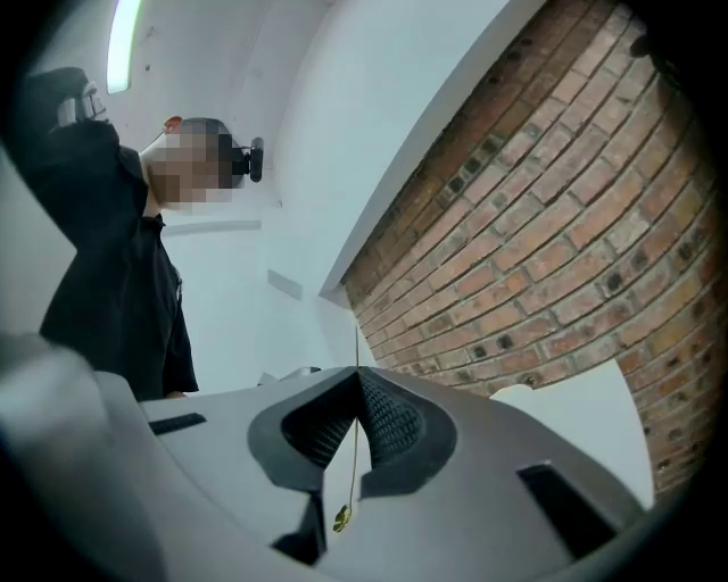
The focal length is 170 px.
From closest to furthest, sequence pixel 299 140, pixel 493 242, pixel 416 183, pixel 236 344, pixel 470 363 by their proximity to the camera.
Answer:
pixel 493 242 < pixel 470 363 < pixel 416 183 < pixel 236 344 < pixel 299 140

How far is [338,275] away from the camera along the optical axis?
2.655 feet

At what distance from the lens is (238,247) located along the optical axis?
99.0 centimetres

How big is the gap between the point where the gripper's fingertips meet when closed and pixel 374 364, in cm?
77.9

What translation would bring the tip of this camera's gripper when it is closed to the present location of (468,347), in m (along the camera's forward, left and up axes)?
(0.326, -0.309, -0.120)

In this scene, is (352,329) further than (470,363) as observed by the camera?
Yes

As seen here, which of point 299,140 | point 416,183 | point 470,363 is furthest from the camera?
point 299,140

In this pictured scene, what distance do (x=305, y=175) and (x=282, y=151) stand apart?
0.790 meters

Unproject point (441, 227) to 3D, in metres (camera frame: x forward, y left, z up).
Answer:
(0.456, -0.229, 0.172)

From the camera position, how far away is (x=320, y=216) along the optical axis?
2.404 feet

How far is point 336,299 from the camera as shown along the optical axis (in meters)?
0.925

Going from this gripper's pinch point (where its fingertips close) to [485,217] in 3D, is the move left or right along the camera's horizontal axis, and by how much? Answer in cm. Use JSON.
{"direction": "right", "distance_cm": 30.9}

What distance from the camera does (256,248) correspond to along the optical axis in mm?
1046

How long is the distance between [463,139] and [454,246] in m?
0.302

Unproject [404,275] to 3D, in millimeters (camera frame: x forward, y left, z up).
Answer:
(601, -149, 41)

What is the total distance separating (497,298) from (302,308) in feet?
3.037

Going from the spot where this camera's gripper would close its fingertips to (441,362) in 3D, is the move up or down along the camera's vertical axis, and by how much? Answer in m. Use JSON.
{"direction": "down", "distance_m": 0.193}

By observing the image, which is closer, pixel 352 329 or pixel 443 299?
pixel 443 299

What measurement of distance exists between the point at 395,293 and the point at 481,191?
0.438 meters

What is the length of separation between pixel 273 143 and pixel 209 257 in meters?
1.428

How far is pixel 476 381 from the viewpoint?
16.29 inches

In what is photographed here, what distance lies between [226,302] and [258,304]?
0.180 m

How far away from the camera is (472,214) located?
1.240ft

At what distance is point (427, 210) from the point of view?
483mm

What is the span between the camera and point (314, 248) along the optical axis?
0.830m

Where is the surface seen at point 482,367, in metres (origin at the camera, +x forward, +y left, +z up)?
(0.397, -0.336, -0.226)

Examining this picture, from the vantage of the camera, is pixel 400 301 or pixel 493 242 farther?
pixel 400 301
